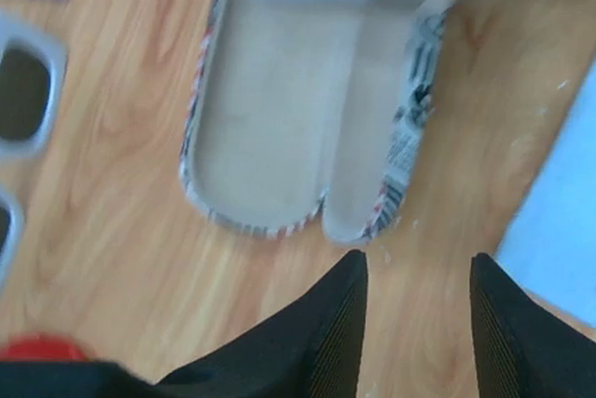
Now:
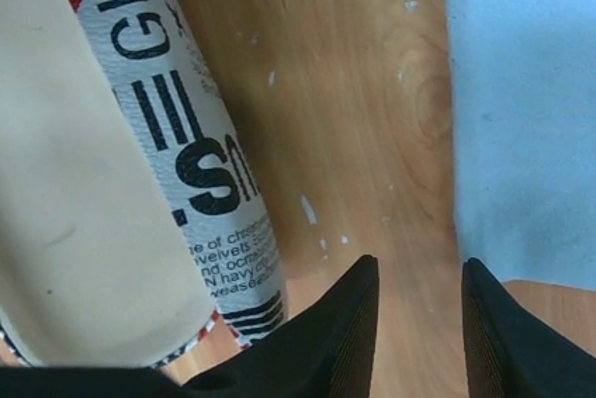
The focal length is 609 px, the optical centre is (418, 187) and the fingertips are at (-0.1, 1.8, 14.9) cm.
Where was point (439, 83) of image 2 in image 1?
[535, 156]
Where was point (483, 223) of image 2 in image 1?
[518, 247]
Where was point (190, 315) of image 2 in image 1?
[292, 211]
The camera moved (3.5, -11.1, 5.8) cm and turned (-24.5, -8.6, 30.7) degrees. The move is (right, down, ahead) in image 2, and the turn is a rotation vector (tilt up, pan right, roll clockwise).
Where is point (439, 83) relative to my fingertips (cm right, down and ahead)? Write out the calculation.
Same point in image 1: (535, 156)
Lens distortion: small
Corrected for the turn = (535, 156) rotated by (24.5, 8.6, -30.7) degrees = (538, -221)
Parallax in y = -221 − 83 = -304 px
Pixels from centre = -221 − 187 = -408 px
Depth = (focal length × move down − pixels from centre × move ahead) / parallax = (609 × (-11.1) − (-408) × 5.8) / (-304) = (-6759.9 − (-2366.4)) / (-304) = -4393.5 / (-304) = 14.5 cm
Right of the camera = (x − centre x) × depth / focal length = (439 − 418) × 14.5 / 609 = 0.5 cm
Down from the camera = (y − centre y) × depth / focal length = (83 − 187) × 14.5 / 609 = -2.5 cm
Offset = (right, down, depth) − fingertips = (0.5, -2.5, 14.5) − (-0.1, 1.8, 14.9) = (0.6, -4.3, -0.4) cm
If I closed now, would that point be between the fingertips? no
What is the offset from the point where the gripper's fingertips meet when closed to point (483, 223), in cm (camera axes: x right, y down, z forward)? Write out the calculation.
Same point in image 1: (518, 247)
Lens distortion: small
Corrected for the turn = (518, 247) rotated by (24.5, 8.6, -30.7) degrees = (567, -106)
Parallax in y = -106 − 223 = -329 px
Pixels from centre = -106 − 187 = -293 px
Depth = (focal length × move down − pixels from centre × move ahead) / parallax = (609 × (-11.1) − (-293) × 5.8) / (-329) = (-6759.9 − (-1699.4)) / (-329) = -5060.5 / (-329) = 15.4 cm
Right of the camera = (x − centre x) × depth / focal length = (483 − 418) × 15.4 / 609 = 1.6 cm
Down from the camera = (y − centre y) × depth / focal length = (223 − 187) × 15.4 / 609 = 0.9 cm
Offset = (right, down, depth) − fingertips = (1.6, 0.9, 15.4) − (-0.1, 1.8, 14.9) = (1.7, -0.9, 0.5) cm
If I closed now, would that point be between the fingertips? maybe
